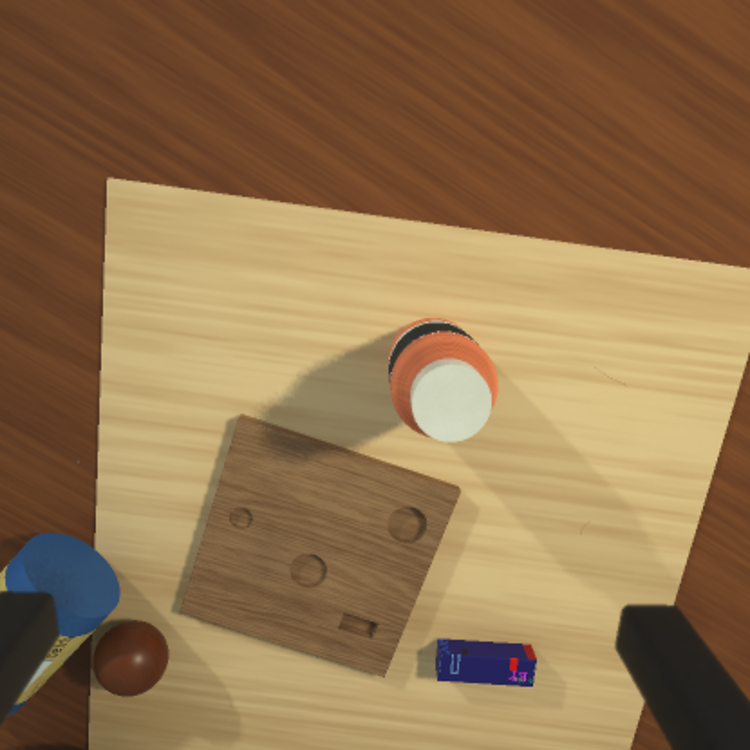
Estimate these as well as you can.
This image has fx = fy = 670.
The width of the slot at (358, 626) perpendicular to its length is 1.1 centimeters.
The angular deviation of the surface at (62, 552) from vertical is 0°.
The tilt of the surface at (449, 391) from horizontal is 0°.
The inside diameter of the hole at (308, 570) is 2.1 centimeters.
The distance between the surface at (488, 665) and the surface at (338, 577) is 9.6 centimeters.
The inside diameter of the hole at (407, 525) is 2.1 centimeters.
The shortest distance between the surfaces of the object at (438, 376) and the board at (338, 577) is 3.6 centimeters.
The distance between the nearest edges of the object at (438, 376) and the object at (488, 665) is 13.7 centimeters.
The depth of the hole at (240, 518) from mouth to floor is 0.3 centimeters.
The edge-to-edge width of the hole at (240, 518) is 1.3 centimeters.
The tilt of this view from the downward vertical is 11°.
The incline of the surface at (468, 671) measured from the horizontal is 0°.
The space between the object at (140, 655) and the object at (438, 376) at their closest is 18.7 centimeters.
